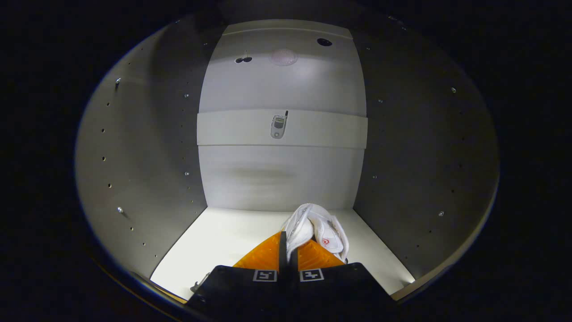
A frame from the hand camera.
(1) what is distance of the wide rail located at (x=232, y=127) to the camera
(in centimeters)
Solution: 25 cm
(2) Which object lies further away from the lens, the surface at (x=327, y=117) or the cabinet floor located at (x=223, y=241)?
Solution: the surface at (x=327, y=117)
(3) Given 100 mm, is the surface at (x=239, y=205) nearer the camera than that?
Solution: no
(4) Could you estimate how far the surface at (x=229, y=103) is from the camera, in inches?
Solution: 9 in
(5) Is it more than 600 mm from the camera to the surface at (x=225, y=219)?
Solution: no
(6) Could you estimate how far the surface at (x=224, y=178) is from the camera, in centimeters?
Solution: 27 cm
